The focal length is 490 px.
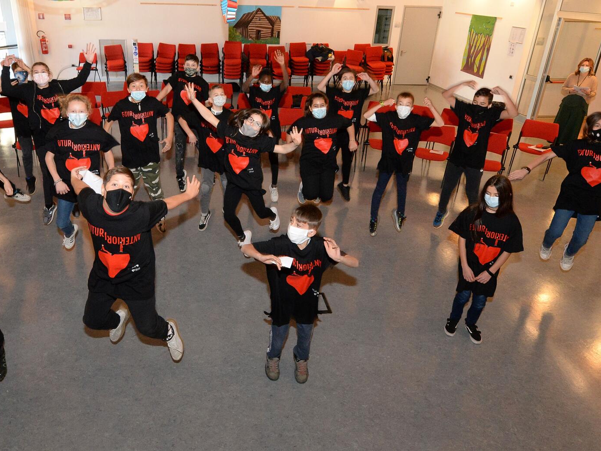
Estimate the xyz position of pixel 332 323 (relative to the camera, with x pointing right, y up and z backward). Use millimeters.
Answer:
(262, -843, -4189)

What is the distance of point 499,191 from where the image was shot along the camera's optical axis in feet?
11.8

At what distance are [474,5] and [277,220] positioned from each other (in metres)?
10.5

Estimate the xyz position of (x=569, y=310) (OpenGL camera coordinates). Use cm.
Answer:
(246, -78, -468)

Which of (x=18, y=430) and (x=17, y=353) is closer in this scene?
(x=18, y=430)

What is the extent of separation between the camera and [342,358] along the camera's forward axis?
3798 mm

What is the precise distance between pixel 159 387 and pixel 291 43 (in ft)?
38.6

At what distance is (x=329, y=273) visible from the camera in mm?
4955

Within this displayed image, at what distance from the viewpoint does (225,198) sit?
189 inches

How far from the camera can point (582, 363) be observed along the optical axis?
13.2 ft

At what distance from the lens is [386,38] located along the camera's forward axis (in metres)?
14.6

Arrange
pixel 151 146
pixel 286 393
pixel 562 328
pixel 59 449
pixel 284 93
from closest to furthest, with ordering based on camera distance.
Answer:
pixel 59 449, pixel 286 393, pixel 562 328, pixel 151 146, pixel 284 93

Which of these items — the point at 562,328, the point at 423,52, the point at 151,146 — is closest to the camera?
the point at 562,328

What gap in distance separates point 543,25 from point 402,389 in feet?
33.1

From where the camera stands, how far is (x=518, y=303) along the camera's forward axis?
472 centimetres

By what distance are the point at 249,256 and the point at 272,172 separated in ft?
12.0

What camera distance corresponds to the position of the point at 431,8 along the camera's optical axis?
47.1 feet

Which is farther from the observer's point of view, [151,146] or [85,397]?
[151,146]

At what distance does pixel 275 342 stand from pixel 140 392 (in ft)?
3.29

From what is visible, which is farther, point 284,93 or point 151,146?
point 284,93

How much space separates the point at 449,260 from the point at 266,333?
2.38 meters

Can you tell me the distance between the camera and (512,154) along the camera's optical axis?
9.07 m

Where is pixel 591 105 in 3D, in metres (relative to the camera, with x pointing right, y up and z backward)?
(6.76, 2.80, -11.96)
